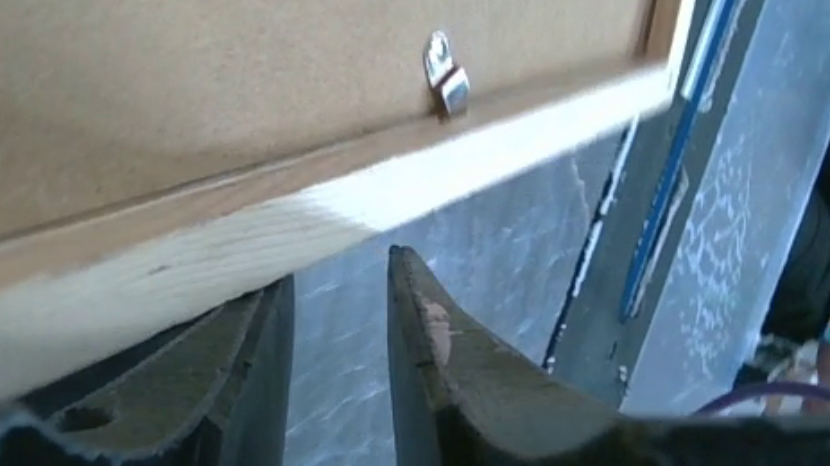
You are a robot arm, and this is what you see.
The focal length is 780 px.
### If I wanted my jaws lined up with the metal clip at 447,76, how far would I slide sideways?
2.4 cm right.

### If we only count the gripper's forward direction, how far is the metal clip at 447,76 from the fingertips?
Still 4.2 cm.

